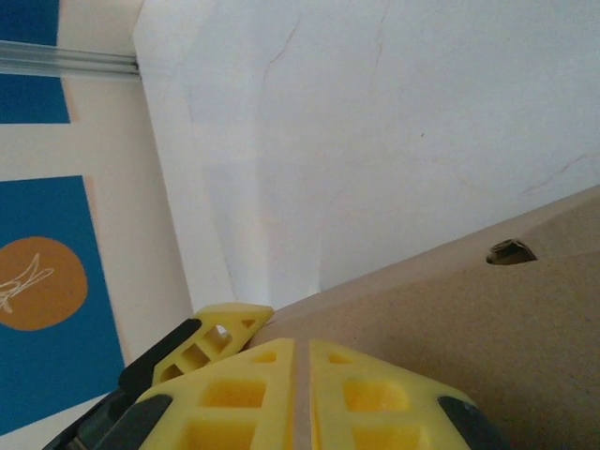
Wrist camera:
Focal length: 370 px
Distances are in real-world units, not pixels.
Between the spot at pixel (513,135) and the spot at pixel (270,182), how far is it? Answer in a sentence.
The 3D distance between the spot at pixel (270,182) and the spot at pixel (513,135) comes to 27 cm.
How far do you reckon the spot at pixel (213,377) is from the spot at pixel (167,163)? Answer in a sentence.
The distance of the spot at pixel (213,377) from the spot at pixel (167,163) is about 68 cm.
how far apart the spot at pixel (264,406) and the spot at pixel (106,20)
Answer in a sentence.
distance from the spot at pixel (264,406) to the spot at pixel (106,20) is roughly 82 cm
